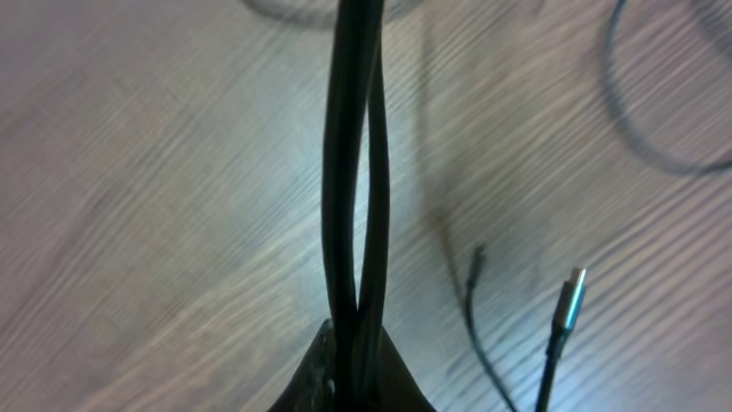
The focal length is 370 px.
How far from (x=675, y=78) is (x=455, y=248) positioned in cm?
19.3

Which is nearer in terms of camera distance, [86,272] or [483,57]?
[483,57]

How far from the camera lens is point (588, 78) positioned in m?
0.261

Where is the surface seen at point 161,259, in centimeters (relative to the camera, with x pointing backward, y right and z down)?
(-29.7, -16.2, 4.4)

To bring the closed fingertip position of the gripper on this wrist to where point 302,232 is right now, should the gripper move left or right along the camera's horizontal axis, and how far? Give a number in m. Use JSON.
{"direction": "left", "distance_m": 0.046}

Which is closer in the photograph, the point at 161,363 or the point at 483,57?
the point at 483,57

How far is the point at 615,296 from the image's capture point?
26.9 centimetres

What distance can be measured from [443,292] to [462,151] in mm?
106

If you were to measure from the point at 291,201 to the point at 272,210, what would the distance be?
16mm

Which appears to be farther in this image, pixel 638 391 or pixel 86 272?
pixel 86 272

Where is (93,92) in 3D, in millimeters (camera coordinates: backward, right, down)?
(-294, -216, -90)

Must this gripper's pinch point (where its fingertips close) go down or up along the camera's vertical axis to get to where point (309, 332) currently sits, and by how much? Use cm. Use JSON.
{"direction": "down", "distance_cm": 6.6}

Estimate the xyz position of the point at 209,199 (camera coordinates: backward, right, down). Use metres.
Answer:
(-0.291, -0.120, -0.003)

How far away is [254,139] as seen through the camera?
28.5cm

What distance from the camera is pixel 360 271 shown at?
28.7 centimetres

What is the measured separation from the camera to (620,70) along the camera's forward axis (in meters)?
0.259

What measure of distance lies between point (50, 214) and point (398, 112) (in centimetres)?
29.6

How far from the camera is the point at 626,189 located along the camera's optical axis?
0.264 metres

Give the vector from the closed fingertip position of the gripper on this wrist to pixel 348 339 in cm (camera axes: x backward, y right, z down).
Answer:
(1.4, -0.3, -0.5)

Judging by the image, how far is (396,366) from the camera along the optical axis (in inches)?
2.71

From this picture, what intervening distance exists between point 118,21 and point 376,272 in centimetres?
28.3

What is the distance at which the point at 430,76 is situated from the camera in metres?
0.271

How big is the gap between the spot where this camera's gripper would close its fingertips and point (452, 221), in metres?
0.194

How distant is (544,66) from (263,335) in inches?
11.53

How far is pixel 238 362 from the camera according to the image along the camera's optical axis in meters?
0.297
